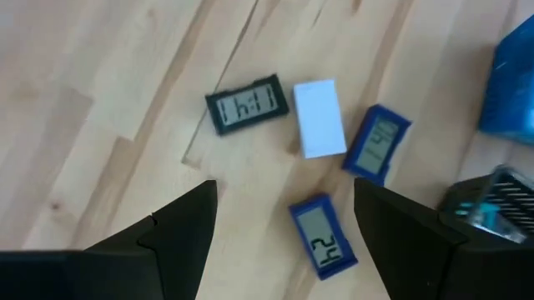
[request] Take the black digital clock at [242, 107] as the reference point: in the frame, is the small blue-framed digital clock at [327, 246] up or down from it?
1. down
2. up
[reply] 1
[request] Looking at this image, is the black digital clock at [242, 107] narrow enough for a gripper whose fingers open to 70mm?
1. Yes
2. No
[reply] 1
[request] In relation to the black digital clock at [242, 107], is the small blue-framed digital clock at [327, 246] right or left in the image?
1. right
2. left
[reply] 1
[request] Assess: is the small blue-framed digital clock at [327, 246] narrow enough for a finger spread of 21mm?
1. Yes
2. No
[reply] 2
